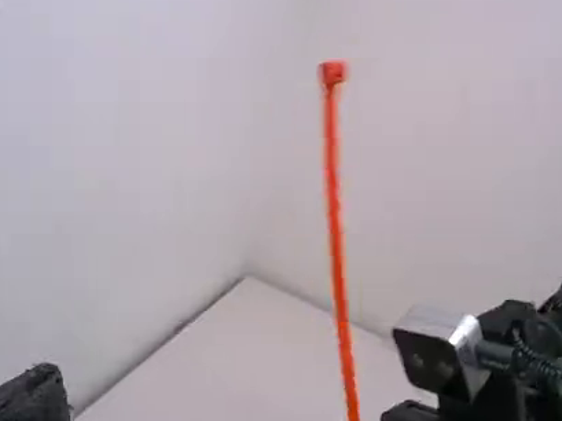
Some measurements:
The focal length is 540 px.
Question: distance camera the surface at (234, 196)
No need to be exact.
Answer: 92cm.

Question: Where along the depth axis is the surface at (444, 142), counting from the camera? No need to be exact.
Answer: 90cm.

Question: how much further is the surface at (331, 329) than the surface at (117, 10) from the cam
No need to be exact.
Answer: 51cm.

Question: Any idea how far the surface at (444, 142) is from the surface at (331, 329)? No need to be exact.
Answer: 41cm.

Question: closest to cam between the surface at (302, 157) and the surface at (117, 414)?
Answer: The surface at (117, 414).

Question: How far off is the surface at (302, 157) from the surface at (355, 227)? No need to be exact.
Answer: 17cm.

Question: Estimate how far the surface at (234, 196) lies from the surface at (117, 10) in the physical scene. No need to be exact.
Answer: 44cm.

Question: Is the surface at (355, 227) out past 70cm from the camera?
Answer: Yes.

